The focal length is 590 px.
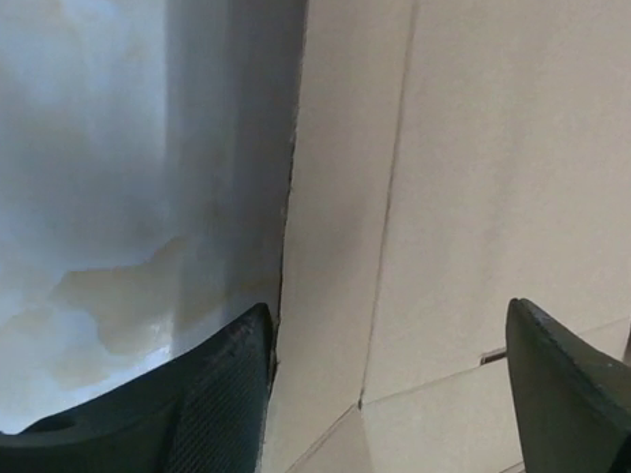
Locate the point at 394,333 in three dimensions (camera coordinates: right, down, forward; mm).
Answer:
(27, 33, 200)

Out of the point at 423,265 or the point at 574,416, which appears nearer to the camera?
the point at 574,416

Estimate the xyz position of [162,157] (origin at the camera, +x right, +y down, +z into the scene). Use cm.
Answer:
(-3.5, -1.9, 14.4)

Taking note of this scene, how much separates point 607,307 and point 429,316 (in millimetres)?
125

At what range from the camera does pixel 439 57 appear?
0.570 feet

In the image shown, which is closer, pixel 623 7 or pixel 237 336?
pixel 237 336

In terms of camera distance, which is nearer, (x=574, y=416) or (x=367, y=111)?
(x=574, y=416)

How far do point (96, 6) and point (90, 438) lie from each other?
94mm

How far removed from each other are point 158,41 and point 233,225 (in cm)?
4.9

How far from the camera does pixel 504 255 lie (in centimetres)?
22.1

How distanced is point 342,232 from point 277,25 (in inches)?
2.34

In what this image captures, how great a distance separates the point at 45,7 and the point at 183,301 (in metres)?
0.074

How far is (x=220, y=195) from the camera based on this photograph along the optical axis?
15.5 centimetres

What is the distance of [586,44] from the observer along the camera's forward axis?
209 millimetres

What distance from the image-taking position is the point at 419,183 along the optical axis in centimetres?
18.6

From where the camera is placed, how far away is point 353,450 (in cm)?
20.3

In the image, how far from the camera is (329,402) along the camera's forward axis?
0.623 feet

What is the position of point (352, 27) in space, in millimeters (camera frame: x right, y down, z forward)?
(10, -55, 154)

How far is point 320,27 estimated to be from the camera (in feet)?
0.493

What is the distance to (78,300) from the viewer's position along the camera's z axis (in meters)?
0.143

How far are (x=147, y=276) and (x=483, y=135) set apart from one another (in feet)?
0.380

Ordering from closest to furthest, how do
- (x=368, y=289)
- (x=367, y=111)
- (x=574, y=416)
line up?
(x=574, y=416) → (x=367, y=111) → (x=368, y=289)

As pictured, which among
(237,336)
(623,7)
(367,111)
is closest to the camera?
(237,336)
